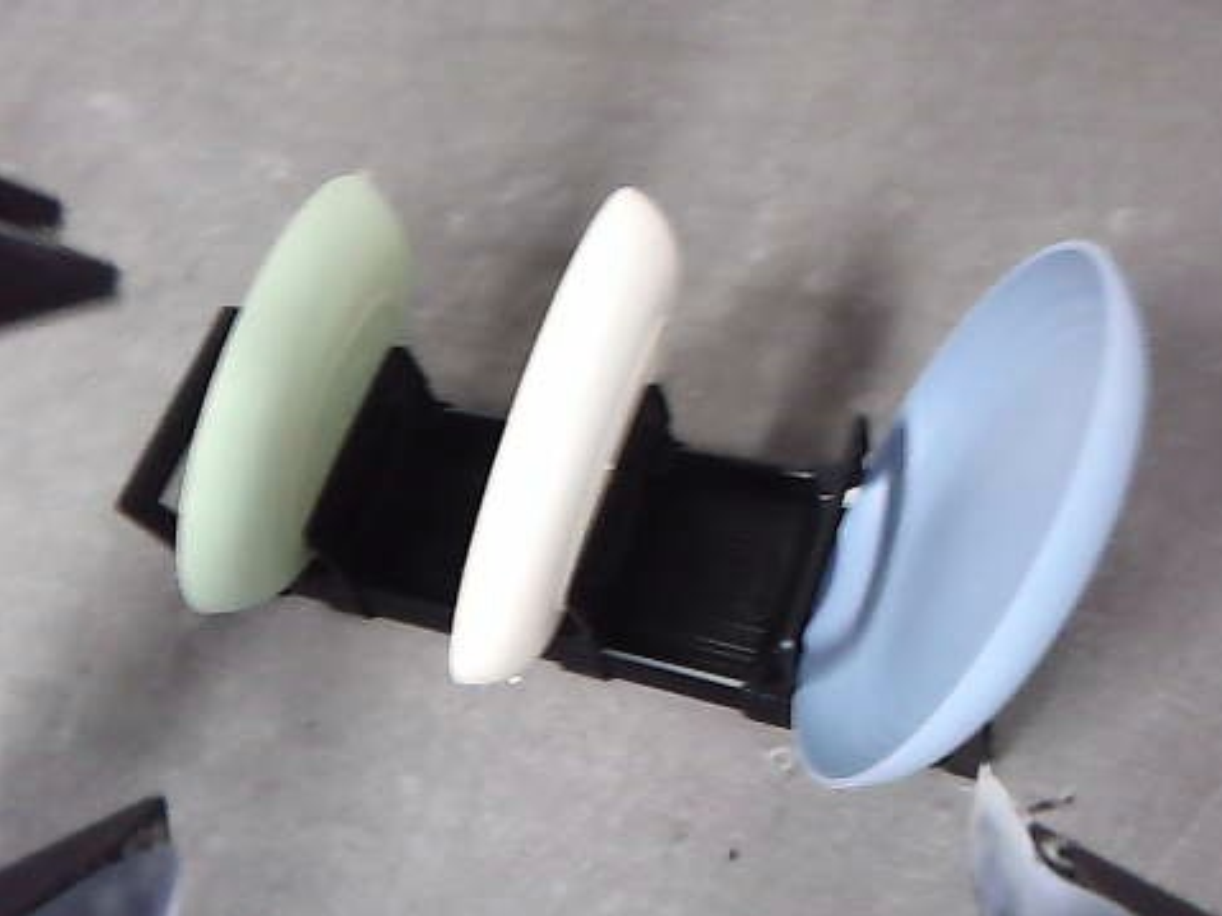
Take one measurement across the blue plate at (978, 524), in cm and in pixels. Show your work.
True size: about 17.9 cm
Edge pixels: (857, 784), (1103, 251)
Size in the image = sqrt((1103 - 857)^2 + (784 - 251)^2) = 587 px
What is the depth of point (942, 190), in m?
0.572
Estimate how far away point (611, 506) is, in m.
0.490
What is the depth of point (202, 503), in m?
0.418
